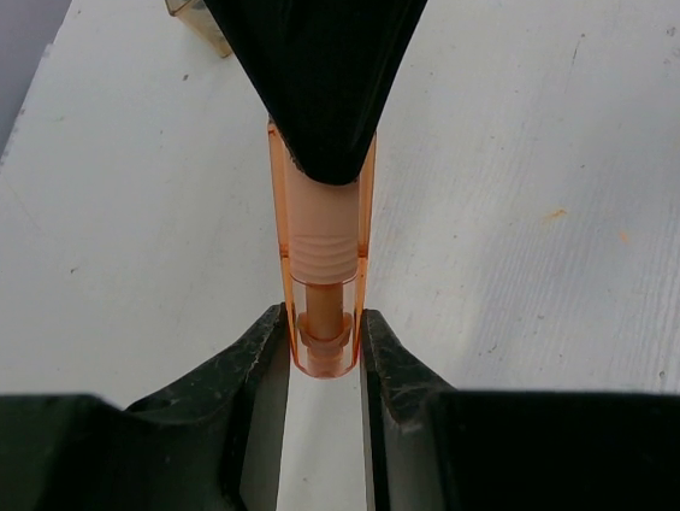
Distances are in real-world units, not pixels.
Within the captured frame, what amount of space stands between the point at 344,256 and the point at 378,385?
0.163 feet

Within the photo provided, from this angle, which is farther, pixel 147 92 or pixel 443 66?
pixel 147 92

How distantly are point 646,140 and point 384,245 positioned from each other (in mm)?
169

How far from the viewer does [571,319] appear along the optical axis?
26.7 cm

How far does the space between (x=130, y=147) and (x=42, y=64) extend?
0.663 feet

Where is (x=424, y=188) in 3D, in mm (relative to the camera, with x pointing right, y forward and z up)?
(57, 322, 45)

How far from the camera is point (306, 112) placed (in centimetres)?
10.3

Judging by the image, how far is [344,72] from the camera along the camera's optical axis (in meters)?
0.099

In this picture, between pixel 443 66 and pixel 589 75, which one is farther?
pixel 443 66

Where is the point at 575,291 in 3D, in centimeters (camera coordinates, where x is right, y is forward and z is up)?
(13.6, 27.0, -2.1)

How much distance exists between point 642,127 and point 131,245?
39.3cm

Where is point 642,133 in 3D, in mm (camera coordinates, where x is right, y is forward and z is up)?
(178, 276, 72)

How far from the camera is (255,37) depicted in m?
0.094

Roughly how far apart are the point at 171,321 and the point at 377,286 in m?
0.174

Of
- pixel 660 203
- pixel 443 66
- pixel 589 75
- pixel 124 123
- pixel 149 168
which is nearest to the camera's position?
pixel 660 203

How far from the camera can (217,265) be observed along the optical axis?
14.70 inches

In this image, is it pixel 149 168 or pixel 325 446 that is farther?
pixel 149 168

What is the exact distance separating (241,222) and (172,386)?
0.972 ft

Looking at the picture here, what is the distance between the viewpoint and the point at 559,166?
0.290 metres

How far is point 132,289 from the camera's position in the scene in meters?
0.402

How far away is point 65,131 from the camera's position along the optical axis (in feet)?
1.608

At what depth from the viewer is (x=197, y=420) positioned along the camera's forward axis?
6.1cm

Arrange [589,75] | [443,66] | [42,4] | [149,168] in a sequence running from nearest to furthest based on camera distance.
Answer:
[589,75] < [443,66] < [149,168] < [42,4]
